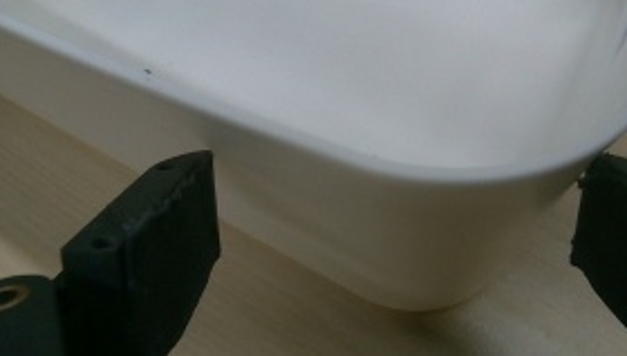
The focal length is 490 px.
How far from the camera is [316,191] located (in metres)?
0.090

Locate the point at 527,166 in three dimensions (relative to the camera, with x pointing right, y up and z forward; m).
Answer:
(0.032, 0.002, 0.071)

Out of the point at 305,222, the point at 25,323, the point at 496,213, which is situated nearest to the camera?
the point at 25,323

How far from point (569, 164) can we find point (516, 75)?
12.8 cm

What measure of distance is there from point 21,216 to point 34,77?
0.062m

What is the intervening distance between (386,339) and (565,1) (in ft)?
0.540

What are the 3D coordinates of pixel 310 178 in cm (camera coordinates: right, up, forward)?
(0.0, 0.0, 8.7)

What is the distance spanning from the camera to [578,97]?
16.9 centimetres

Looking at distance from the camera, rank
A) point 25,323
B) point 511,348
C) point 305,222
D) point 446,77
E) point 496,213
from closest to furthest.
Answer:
point 25,323
point 496,213
point 305,222
point 511,348
point 446,77

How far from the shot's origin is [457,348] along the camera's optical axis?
0.476 feet

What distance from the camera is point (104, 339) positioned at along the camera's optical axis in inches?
2.71

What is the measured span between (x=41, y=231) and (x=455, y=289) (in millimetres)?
142

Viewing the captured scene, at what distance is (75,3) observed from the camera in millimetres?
235

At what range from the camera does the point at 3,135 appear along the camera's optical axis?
20.2cm

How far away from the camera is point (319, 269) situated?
15.5 cm

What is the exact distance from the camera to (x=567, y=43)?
193 mm

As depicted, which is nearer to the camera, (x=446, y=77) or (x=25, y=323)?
(x=25, y=323)

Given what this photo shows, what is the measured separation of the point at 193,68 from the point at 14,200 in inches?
3.25

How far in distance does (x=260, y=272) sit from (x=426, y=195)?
0.322ft

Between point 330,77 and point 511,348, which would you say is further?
point 330,77

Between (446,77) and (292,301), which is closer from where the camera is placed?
(292,301)

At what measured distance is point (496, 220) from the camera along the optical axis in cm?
8.3

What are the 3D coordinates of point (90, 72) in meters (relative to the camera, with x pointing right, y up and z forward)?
(-0.045, 0.022, 0.102)
